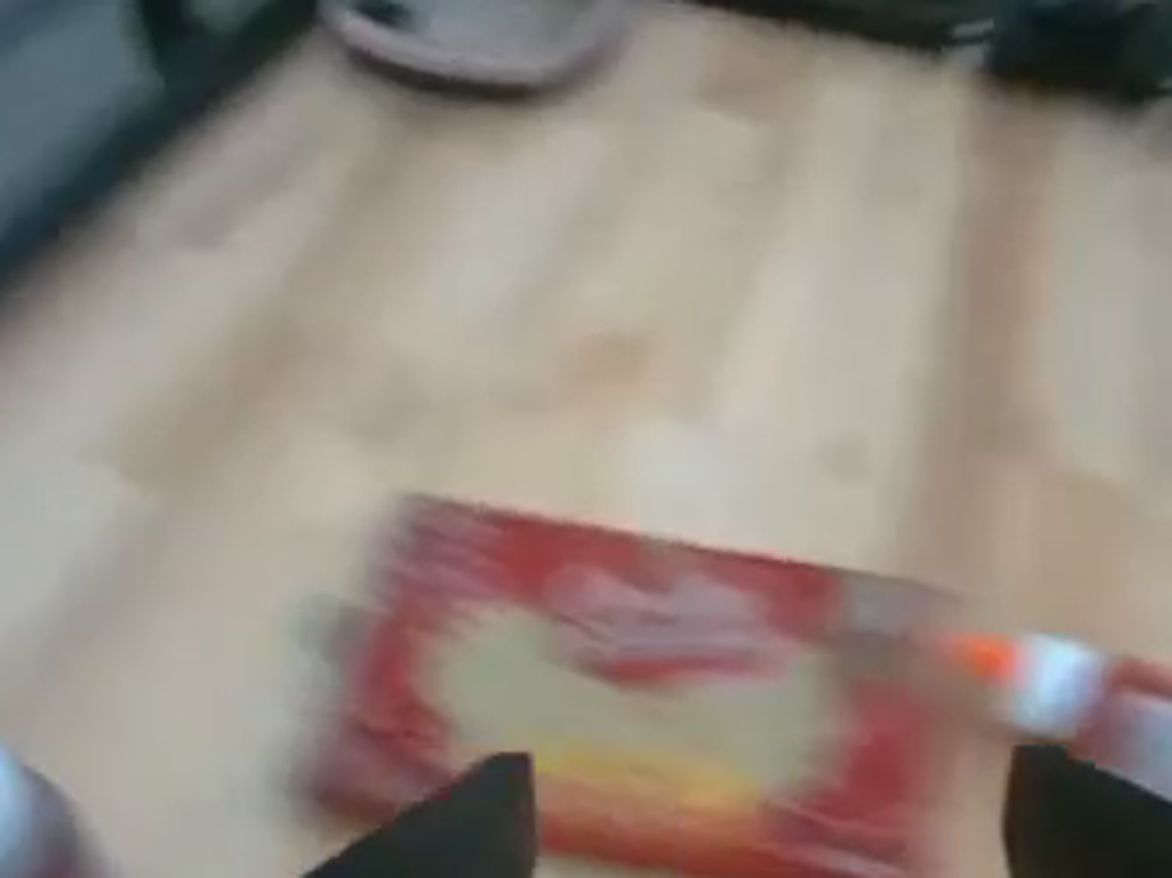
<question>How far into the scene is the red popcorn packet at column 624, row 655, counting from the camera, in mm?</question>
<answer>315 millimeters</answer>
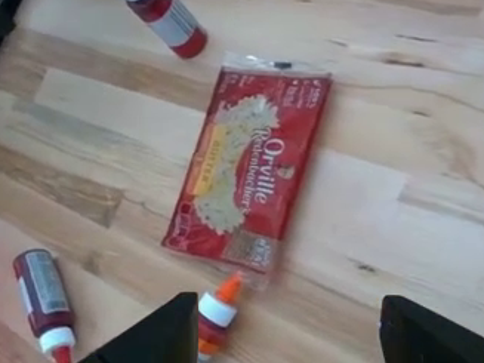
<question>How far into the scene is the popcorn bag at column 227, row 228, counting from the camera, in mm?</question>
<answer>375 millimeters</answer>
